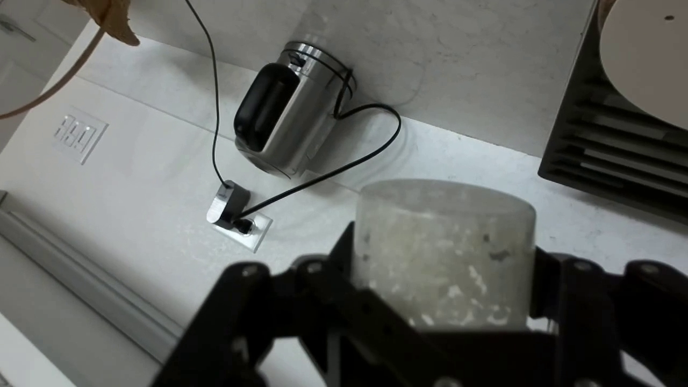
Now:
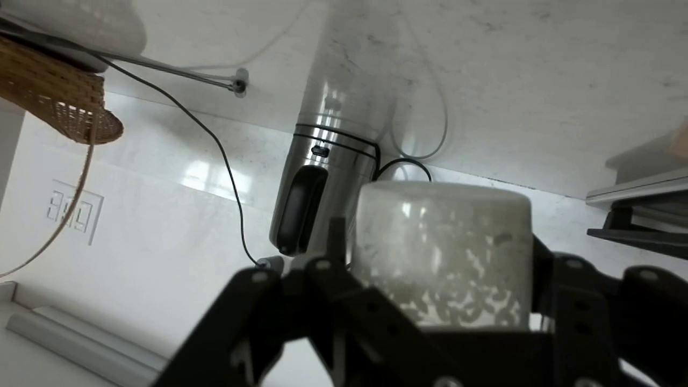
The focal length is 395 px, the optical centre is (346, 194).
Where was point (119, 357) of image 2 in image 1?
[71, 261]
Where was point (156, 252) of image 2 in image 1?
[138, 176]
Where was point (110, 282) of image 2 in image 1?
[88, 200]
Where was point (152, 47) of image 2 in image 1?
out of view
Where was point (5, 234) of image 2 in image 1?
[13, 148]
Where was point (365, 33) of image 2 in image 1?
out of view
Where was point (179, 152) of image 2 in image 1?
[185, 91]
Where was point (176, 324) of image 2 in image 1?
[135, 245]
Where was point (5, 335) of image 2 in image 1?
out of view
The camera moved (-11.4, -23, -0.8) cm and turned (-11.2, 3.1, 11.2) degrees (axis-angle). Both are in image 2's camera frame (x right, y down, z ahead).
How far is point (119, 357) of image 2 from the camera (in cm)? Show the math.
Same point in image 1: (71, 261)
Lens distortion: small
Without the rotation = (71, 261) rotated by (11.2, -3.1, -11.2) degrees = (57, 239)
Parallax in y = 239 - 357 = -118 px
Pixels from centre = 239 - 194 = 45 px
Depth = (focal length * move down - pixels from centre * move ahead) / parallax = (395 * (-23) - 45 * (-0.8)) / (-118) = (-9085 - (-36)) / (-118) = -9049 / (-118) = 76.7 cm
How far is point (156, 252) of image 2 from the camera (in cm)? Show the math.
Same point in image 1: (138, 176)
Lens distortion: small
Without the rotation = (138, 176) rotated by (11.2, -3.1, -11.2) degrees = (99, 141)
Parallax in y = 141 - 252 = -111 px
Pixels from centre = 141 - 194 = -53 px
Depth = (focal length * move down - pixels from centre * move ahead) / parallax = (395 * (-23) - (-53) * (-0.8)) / (-111) = (-9085 - 42.4) / (-111) = -9127.4 / (-111) = 82.2 cm
